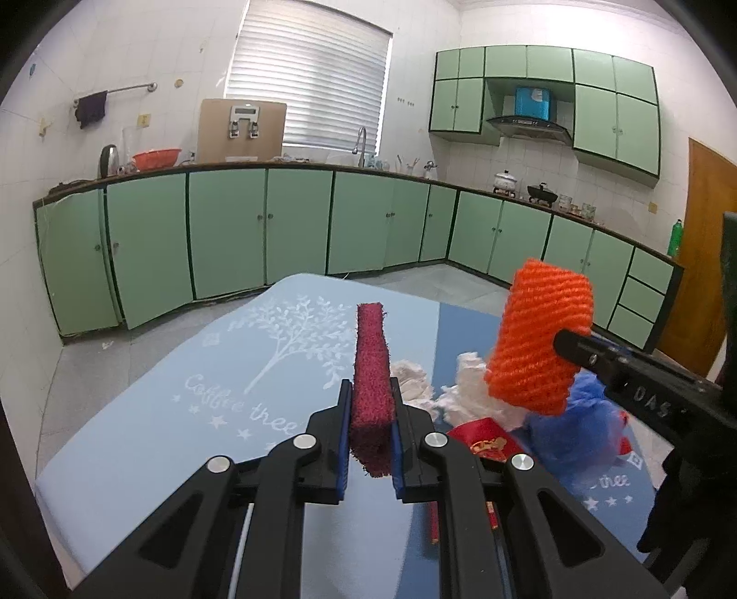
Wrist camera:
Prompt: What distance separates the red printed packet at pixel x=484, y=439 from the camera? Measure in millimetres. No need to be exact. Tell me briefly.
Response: It's 173 mm away.

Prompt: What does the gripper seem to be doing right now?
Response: Holding a fuzzy dark red object

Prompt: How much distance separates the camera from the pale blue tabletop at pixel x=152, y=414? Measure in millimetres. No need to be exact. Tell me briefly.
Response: Roughly 189 mm from the viewpoint.

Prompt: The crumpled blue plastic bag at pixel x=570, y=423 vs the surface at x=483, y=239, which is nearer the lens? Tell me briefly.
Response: Closer: the crumpled blue plastic bag at pixel x=570, y=423

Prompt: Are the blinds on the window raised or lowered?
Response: Lowered

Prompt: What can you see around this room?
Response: There are green cabinets, a window with blinds, a range hood, a pot, a faucet, a table with crumpled bags and a red packet, and black gripper parts.

